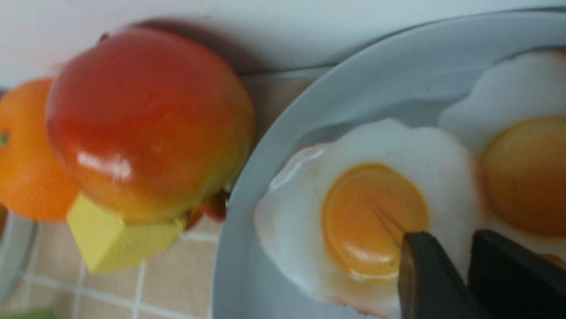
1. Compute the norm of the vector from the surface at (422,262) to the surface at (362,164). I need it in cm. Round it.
roughly 6 cm
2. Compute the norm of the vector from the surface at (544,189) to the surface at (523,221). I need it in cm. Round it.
roughly 1 cm
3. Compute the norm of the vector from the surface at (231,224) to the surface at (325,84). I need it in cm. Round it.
roughly 7 cm
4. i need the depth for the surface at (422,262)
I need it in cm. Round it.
9 cm, roughly.
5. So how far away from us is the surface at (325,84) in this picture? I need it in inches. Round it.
It's 6 in away.
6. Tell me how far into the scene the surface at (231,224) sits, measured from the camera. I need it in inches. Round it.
Around 7 in.
